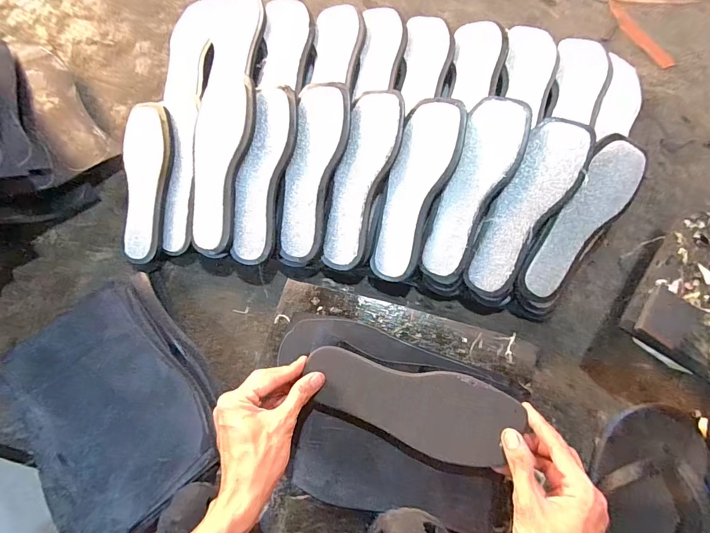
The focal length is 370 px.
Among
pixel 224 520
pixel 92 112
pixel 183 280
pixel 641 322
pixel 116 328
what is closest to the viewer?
pixel 224 520

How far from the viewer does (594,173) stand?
1.527 ft

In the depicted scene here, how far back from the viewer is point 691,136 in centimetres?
57.3

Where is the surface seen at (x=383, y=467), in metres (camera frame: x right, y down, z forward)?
(0.033, 0.235, 0.427)

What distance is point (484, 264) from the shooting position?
47.9cm

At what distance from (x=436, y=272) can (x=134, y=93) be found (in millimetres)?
585

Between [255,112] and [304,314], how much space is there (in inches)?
10.92

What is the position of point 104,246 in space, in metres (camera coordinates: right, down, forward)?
(-0.379, -0.030, 0.552)

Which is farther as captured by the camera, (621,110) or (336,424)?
(621,110)

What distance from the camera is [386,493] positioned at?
41.7 centimetres

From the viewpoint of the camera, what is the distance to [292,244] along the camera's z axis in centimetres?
49.5

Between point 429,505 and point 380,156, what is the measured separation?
1.374 ft

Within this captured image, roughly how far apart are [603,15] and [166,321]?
2.844 ft

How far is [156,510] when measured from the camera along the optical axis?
42.1 cm

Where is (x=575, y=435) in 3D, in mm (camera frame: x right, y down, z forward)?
(290, 222, 480)

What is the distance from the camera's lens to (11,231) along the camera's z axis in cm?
52.7

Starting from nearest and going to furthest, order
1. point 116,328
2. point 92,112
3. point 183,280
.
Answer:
point 116,328 → point 183,280 → point 92,112

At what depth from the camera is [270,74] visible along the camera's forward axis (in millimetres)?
519

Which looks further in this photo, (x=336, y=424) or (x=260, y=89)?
(x=260, y=89)

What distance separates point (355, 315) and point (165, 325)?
0.25 m

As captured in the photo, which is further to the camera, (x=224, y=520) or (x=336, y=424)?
(x=336, y=424)

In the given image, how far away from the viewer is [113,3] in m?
0.67

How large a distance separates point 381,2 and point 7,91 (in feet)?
2.04
